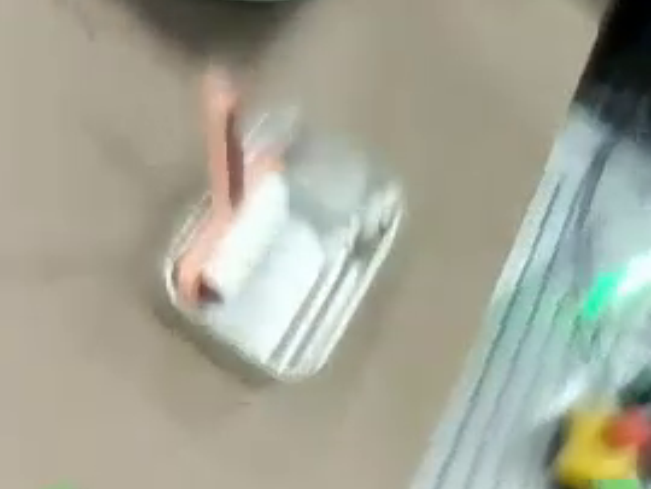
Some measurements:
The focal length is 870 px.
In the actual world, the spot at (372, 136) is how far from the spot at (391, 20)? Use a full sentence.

As the crow flies, the spot at (372, 136) to the spot at (391, 20) is 0.143 metres.

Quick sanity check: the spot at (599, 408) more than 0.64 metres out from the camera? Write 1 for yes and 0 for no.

1

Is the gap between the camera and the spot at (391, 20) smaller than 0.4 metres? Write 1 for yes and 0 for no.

0

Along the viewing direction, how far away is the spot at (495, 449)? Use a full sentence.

By my estimate, the spot at (495, 449) is 0.856 metres from the camera.

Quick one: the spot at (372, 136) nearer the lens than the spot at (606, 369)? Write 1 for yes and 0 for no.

1

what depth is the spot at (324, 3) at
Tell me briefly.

The spot at (324, 3) sits 0.788 metres from the camera.

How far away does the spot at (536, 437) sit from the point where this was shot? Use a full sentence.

Along the camera's viewing axis, the spot at (536, 437) is 0.885 metres out.

